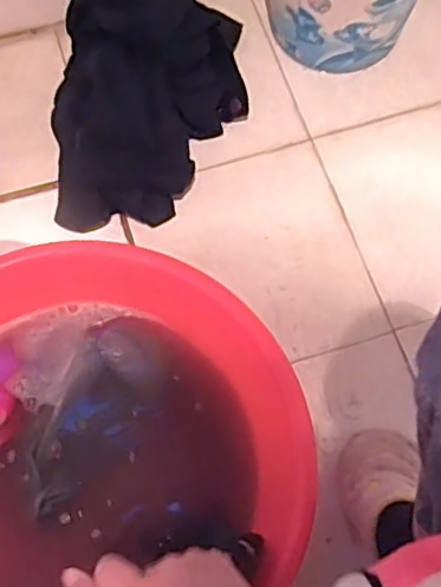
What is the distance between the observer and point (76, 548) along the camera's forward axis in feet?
2.327

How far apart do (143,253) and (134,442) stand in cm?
21.4

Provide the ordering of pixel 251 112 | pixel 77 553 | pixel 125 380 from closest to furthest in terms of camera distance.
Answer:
pixel 77 553, pixel 125 380, pixel 251 112

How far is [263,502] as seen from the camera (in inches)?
27.55

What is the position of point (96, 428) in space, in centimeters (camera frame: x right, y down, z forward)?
(-14.3, 15.6, 76.2)

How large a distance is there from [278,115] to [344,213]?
0.591 ft

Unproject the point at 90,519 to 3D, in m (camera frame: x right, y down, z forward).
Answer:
(-0.142, 0.247, 0.715)

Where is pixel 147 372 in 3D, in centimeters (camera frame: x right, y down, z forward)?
(-8.7, 9.4, 78.5)

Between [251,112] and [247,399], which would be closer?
[247,399]

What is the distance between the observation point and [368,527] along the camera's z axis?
70.4 centimetres

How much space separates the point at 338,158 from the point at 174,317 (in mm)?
392

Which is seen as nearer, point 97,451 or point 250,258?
point 97,451

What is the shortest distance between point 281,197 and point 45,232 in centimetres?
33.2

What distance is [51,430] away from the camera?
75.7 cm

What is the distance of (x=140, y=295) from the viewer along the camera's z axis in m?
0.757

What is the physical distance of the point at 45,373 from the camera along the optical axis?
779 mm

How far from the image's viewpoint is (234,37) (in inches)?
41.76

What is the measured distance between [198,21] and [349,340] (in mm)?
471

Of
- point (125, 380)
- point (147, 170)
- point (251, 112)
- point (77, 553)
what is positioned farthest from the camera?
point (251, 112)

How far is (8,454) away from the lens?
2.440ft

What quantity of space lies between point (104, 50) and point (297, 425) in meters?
0.530

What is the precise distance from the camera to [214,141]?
97.8 centimetres

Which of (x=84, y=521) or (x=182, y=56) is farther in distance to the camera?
(x=182, y=56)
